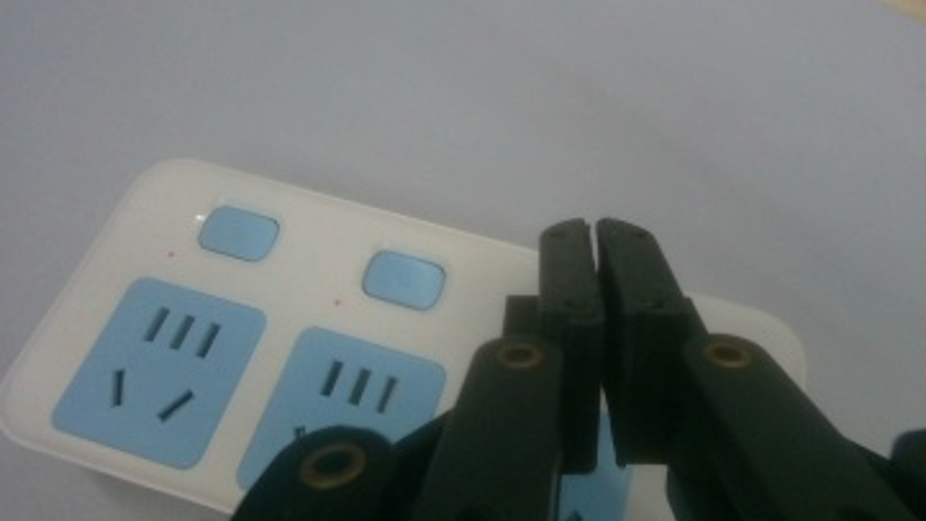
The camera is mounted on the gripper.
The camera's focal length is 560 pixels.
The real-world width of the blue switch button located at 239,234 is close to 10 millimetres.
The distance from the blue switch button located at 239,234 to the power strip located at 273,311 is 22 millimetres.
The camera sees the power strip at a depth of 124 millimetres.
